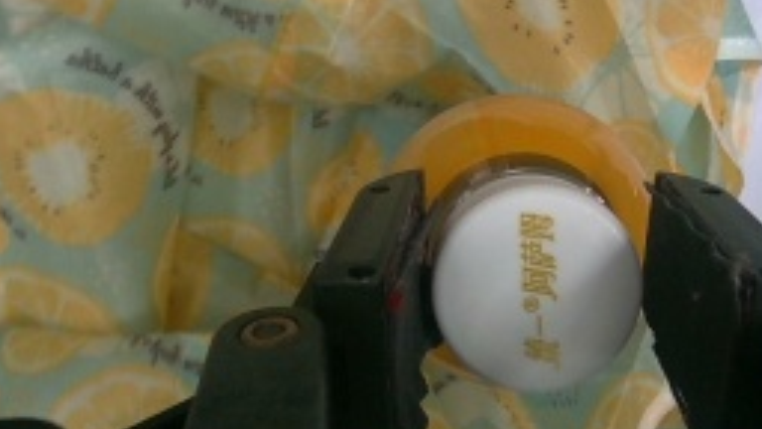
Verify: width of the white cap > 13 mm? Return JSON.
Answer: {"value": true}
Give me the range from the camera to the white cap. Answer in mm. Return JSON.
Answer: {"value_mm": 92}
